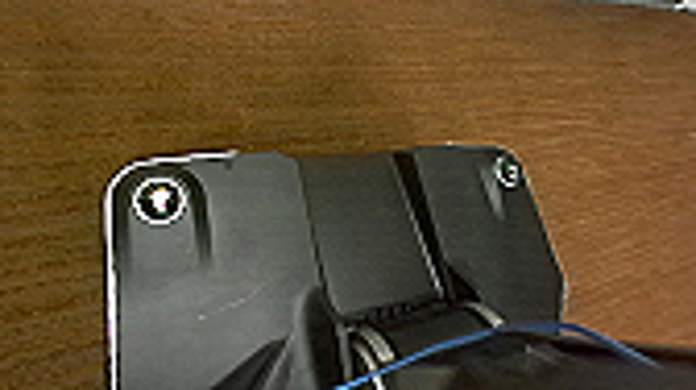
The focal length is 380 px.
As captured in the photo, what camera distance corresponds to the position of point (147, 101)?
74.7 cm

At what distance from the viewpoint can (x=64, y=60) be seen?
70.1 centimetres

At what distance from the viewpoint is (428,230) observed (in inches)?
22.41

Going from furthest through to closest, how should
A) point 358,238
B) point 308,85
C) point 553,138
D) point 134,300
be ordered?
point 553,138
point 308,85
point 358,238
point 134,300

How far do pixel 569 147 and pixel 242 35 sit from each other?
944mm

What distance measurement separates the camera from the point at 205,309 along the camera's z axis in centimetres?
42.1

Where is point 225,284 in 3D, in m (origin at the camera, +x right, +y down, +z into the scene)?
(-0.141, 0.103, 0.436)

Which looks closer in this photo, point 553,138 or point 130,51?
point 130,51

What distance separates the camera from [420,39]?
3.191ft

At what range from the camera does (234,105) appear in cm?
79.6

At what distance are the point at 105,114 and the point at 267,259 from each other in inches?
19.84

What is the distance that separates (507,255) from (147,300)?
51.1 centimetres

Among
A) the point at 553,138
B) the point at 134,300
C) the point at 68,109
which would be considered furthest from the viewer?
the point at 553,138

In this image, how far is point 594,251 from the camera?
3.483 feet

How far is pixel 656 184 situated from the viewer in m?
1.18

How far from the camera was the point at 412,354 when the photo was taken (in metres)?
0.38

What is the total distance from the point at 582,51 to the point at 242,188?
3.816 ft

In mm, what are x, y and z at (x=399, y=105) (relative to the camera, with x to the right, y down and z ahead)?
(127, -219, 925)

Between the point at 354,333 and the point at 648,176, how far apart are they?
1214 mm

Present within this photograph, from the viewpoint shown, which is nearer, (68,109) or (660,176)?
(68,109)

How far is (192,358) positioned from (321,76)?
659mm

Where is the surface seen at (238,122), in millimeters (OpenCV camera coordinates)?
(-230, -153, 791)
